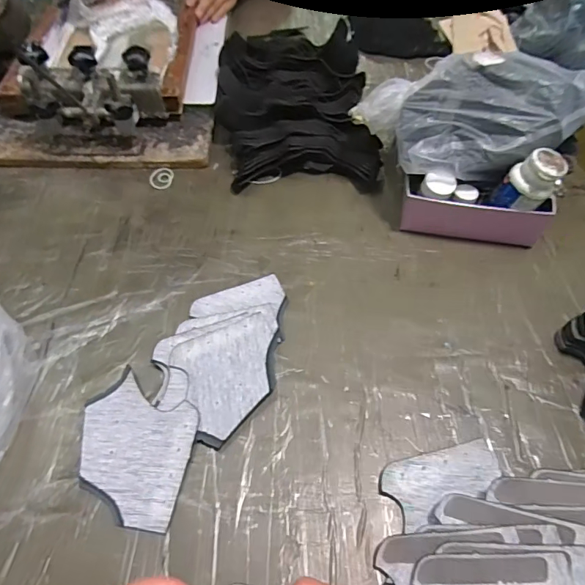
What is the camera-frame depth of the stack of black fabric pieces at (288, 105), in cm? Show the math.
Edges: (344, 18), (345, 177)
Actual size parallel to the image plane ≈ 25.2 cm
Size in pixels = √((345 − 344)² + (177 − 18)²) = 159 px
Focal length ≈ 430 px
Depth = focal length × actual size ÷ size in pixels = 430 × 25.2 ÷ 159 = 68.2 cm
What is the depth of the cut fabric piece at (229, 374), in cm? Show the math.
Edges: (168, 363), (272, 316)
Actual size parallel to the image plane ≈ 11.6 cm
Size in pixels = √((272 − 168)² + (363 − 316)²) = 114 px
Depth = focal length × actual size ÷ size in pixels = 430 × 11.6 ÷ 114 = 43.8 cm
